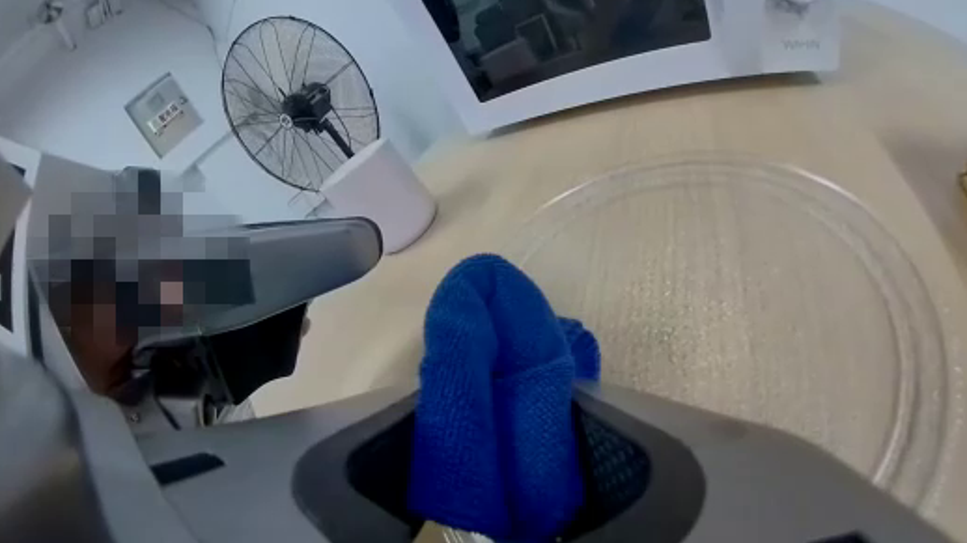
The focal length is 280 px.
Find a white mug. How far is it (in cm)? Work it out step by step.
Location: (378, 187)
Edges: (349, 161), (416, 239)
Apparent span = sqrt((416 - 349)**2 + (239 - 161)**2) = 103 px
Actual span ~ 9.5 cm
Depth = focal length * actual span / apparent span = 280 * 9.5 / 103 = 25.8 cm
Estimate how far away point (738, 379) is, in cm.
8.2
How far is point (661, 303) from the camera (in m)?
0.120
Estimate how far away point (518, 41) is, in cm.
26.8
